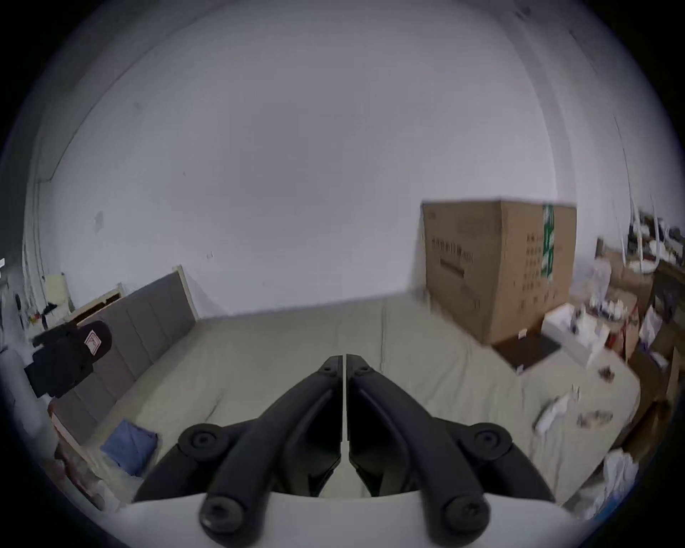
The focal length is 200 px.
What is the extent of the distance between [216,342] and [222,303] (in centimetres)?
35.9

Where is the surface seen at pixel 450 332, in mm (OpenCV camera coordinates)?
(425, 228, 706)

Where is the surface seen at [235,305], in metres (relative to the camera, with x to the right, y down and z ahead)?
(-0.671, 0.195, 1.148)

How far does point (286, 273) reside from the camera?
43.47 inches

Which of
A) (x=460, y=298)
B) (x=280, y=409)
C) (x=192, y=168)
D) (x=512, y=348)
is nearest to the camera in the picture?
(x=280, y=409)

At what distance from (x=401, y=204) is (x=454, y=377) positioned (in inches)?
33.84

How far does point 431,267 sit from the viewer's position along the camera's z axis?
1.027m

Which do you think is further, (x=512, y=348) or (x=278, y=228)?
(x=278, y=228)

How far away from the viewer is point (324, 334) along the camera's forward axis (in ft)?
2.763

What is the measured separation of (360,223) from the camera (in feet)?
3.413

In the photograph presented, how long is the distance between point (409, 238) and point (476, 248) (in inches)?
19.32

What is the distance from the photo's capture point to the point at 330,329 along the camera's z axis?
2.867 feet

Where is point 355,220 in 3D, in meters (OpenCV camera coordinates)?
(0.066, -0.283, 1.035)

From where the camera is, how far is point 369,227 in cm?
104.8

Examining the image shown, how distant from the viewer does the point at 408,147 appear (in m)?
0.916

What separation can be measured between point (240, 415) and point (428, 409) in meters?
0.518

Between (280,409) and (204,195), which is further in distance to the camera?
(204,195)

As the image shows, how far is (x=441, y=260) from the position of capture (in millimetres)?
899

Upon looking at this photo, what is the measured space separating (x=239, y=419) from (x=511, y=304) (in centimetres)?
92.7

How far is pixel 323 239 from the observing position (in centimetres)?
105.9

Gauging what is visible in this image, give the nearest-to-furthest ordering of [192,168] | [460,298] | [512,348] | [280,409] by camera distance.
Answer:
[280,409] < [512,348] < [460,298] < [192,168]

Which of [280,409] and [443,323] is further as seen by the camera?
[443,323]

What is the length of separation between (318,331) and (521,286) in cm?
82.2
